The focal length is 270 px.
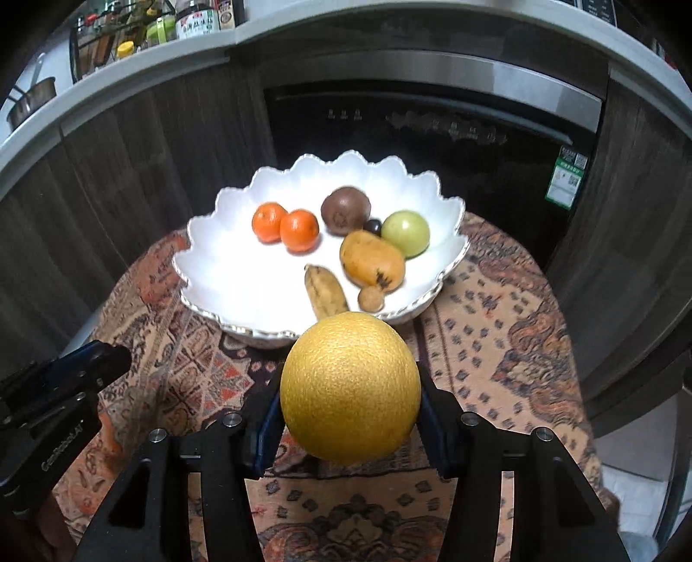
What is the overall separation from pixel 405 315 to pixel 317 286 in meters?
0.082

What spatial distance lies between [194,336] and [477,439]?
0.263 m

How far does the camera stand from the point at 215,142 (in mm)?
434

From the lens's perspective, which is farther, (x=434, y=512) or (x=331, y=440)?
(x=434, y=512)

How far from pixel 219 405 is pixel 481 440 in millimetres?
201

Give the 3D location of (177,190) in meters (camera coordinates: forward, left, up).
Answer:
(0.417, 0.341, 0.211)

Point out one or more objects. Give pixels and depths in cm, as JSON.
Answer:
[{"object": "mango-like fruit", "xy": [371, 259], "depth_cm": 22.8}, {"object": "mottled banana", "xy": [325, 291], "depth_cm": 21.2}, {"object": "large yellow citrus", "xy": [349, 387], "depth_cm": 7.9}, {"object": "white scalloped bowl", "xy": [225, 276], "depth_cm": 26.1}, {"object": "brown round fruit", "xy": [344, 210], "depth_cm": 27.3}]

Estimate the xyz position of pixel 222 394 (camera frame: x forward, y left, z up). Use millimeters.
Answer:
(198, 108, -82)

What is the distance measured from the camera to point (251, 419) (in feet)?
0.254

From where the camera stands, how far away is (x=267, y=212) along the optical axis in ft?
0.941

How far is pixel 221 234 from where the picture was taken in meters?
0.282

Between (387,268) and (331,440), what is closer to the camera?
(331,440)

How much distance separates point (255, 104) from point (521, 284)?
1.971 ft

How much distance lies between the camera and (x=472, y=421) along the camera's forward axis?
0.233 ft

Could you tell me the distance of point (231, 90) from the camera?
39.1 cm

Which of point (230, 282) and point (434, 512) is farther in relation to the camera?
point (230, 282)

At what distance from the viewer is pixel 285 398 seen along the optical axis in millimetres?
87

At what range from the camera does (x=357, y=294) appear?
0.817 ft
